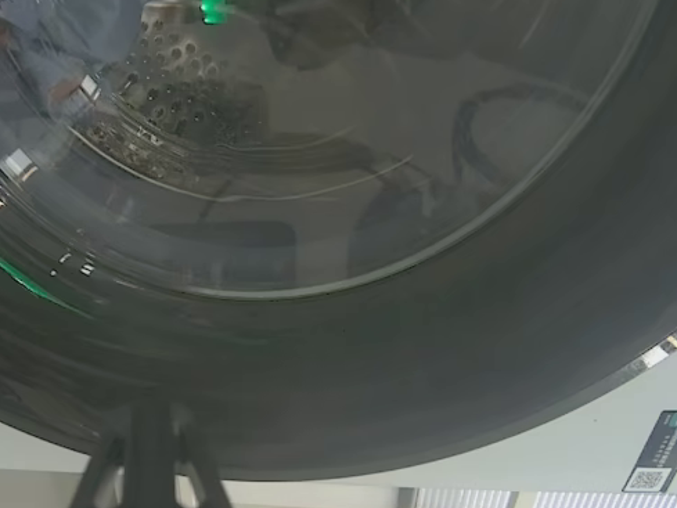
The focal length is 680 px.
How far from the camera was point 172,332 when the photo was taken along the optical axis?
12.13 inches

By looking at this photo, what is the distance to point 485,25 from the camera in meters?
0.297

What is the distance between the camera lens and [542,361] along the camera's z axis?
314mm

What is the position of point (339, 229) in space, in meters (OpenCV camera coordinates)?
(0.000, -0.011, 0.324)

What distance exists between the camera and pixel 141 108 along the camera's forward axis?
13.62 inches

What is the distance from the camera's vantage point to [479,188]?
313 millimetres

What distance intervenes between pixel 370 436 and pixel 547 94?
0.532 feet

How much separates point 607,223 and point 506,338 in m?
0.061

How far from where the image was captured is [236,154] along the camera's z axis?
0.341 metres

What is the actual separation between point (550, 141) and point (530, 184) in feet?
0.060

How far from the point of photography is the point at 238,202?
0.331 m

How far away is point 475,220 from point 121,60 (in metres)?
0.194

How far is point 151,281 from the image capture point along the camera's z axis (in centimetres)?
31.0

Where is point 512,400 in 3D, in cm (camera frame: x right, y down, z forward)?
(7.5, 6.5, 32.0)

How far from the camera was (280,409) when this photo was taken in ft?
1.039

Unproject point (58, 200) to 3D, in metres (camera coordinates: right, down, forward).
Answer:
(-0.131, -0.026, 0.307)

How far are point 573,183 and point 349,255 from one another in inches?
3.63

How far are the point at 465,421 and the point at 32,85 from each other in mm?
262
